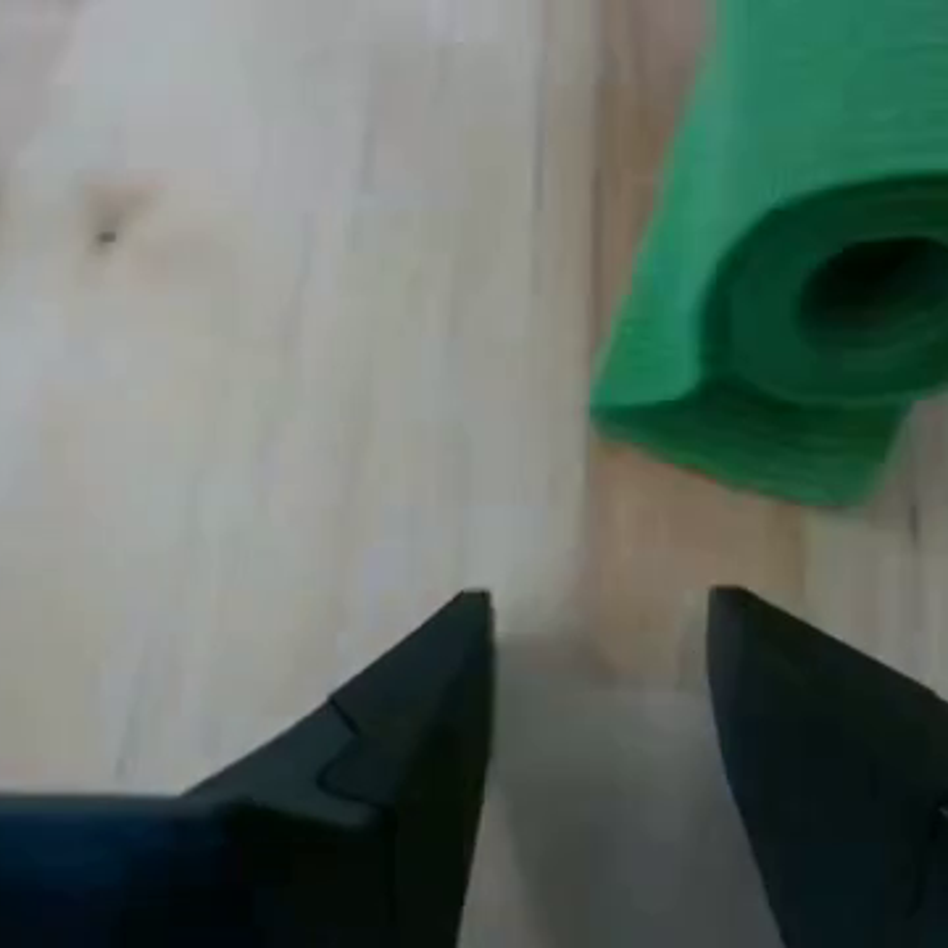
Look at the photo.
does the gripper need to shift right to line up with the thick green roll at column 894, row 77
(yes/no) Yes
